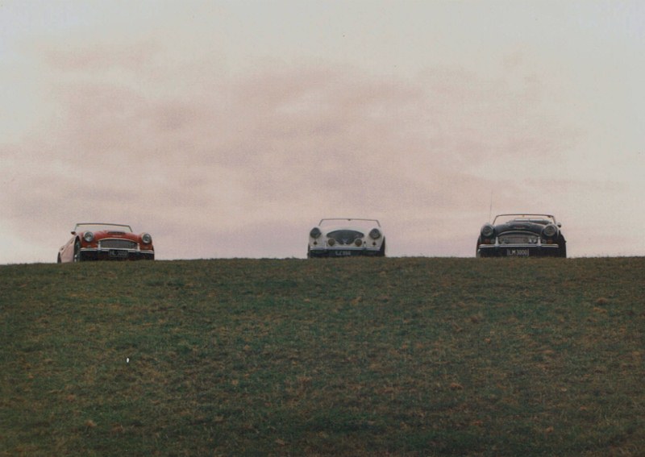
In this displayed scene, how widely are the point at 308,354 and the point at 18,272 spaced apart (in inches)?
499

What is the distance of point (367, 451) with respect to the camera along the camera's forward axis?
37.7 ft

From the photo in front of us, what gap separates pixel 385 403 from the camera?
1341cm

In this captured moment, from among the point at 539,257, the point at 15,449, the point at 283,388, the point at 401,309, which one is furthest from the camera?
the point at 539,257

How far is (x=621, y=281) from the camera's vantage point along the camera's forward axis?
20.9 meters

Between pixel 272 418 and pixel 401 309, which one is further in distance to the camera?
pixel 401 309

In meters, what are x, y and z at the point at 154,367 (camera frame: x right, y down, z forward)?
(-3.36, 2.77, 15.65)

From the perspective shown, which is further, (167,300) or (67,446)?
(167,300)

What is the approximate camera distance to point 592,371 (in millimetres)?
14547

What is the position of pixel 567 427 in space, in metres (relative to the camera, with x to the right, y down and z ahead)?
(3.82, 3.11, 12.23)

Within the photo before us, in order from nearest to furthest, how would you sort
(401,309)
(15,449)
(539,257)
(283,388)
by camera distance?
1. (15,449)
2. (283,388)
3. (401,309)
4. (539,257)

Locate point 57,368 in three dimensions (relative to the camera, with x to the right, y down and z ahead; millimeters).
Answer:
(-5309, 2812, 15688)

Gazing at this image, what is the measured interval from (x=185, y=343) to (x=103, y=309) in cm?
359

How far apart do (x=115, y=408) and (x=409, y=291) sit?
8.80 metres

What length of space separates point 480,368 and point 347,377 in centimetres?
253

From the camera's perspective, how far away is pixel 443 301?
756 inches

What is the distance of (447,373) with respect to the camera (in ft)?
48.1

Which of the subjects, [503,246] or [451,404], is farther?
[503,246]

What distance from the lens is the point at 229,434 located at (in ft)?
40.6

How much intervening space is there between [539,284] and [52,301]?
1272 centimetres

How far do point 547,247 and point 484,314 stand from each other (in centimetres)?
940

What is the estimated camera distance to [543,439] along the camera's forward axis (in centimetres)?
1184

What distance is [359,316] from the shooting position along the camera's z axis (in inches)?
713
